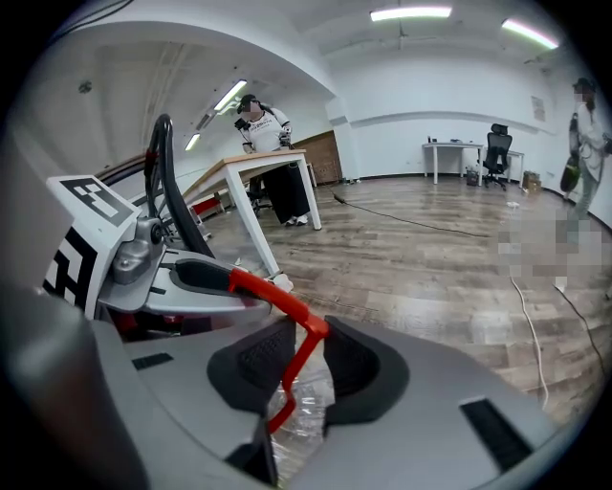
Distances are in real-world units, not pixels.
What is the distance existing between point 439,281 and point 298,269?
0.85 meters

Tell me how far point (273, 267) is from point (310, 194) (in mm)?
764

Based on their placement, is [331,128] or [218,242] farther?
[331,128]

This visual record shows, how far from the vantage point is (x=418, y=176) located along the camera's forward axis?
9.082 feet

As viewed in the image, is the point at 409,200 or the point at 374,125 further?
the point at 374,125

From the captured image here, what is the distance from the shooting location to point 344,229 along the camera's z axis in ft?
4.36

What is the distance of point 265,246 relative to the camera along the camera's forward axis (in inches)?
32.72

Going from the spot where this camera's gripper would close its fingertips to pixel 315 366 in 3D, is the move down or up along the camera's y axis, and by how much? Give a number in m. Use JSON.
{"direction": "down", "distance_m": 0.414}

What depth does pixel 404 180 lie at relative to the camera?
8.770ft

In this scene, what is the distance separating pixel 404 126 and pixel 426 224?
3.02 m

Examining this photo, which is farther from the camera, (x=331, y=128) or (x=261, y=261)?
(x=331, y=128)

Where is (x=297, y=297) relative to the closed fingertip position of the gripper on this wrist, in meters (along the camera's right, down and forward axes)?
(-0.053, 0.235, 0.673)

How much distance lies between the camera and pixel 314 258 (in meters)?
1.05

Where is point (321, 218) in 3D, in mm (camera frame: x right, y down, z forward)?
(163, -333, 1731)

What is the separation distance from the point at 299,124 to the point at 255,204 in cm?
262.5

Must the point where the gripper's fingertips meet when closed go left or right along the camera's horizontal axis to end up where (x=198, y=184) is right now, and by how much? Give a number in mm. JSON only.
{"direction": "left", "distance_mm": 706}

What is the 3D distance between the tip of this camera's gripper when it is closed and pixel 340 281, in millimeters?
728

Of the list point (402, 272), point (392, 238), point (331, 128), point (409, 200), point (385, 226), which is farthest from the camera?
point (331, 128)

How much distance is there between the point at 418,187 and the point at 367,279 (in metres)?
2.38

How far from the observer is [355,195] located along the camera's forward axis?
233.0 cm

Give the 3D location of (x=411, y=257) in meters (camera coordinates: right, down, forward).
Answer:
(0.642, 0.075, 0.781)

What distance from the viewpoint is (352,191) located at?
102.21 inches

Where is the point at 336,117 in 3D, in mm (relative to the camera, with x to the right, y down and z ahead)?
(649, -3028, 2682)

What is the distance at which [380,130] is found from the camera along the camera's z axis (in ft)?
8.62

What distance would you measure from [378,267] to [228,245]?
1.84 meters

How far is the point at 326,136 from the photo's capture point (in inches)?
129.39

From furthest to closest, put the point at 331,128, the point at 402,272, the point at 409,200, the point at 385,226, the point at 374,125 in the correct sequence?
the point at 331,128
the point at 374,125
the point at 409,200
the point at 385,226
the point at 402,272
